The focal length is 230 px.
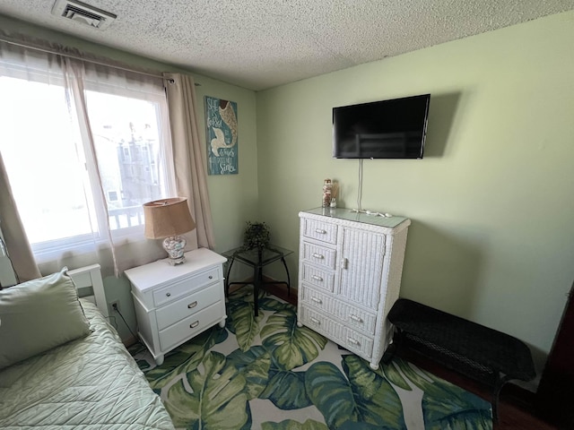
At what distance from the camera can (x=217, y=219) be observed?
257cm

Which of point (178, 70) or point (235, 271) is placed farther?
point (235, 271)

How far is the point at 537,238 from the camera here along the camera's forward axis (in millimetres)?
1422

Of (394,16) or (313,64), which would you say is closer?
(394,16)

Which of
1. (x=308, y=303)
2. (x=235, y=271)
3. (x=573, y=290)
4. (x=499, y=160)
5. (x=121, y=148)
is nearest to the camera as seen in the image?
(x=573, y=290)

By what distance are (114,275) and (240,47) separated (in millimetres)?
1965

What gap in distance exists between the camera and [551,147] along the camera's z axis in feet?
4.36

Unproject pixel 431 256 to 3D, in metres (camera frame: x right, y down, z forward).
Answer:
(1.12, 0.32, 1.82)

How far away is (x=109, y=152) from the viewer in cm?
172

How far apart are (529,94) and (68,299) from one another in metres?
2.84

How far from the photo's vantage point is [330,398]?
1.56 m

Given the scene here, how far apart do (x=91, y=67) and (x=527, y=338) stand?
3.43 meters

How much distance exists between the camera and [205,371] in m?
1.75

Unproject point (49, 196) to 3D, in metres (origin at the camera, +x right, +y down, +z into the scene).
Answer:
(-1.55, -0.12, 1.53)

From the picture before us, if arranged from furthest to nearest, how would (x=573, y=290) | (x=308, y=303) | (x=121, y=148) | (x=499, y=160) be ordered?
1. (x=308, y=303)
2. (x=121, y=148)
3. (x=499, y=160)
4. (x=573, y=290)

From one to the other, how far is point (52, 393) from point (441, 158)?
8.17ft

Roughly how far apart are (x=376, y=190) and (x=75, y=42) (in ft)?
7.87

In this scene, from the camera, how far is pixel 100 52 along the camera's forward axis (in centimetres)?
165

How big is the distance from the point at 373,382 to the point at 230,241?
74.4 inches

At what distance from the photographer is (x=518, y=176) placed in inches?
56.4

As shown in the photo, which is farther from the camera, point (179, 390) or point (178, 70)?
point (178, 70)

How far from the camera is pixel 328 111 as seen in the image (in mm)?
2188

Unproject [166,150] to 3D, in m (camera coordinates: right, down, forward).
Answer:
(-1.04, -0.55, 2.01)
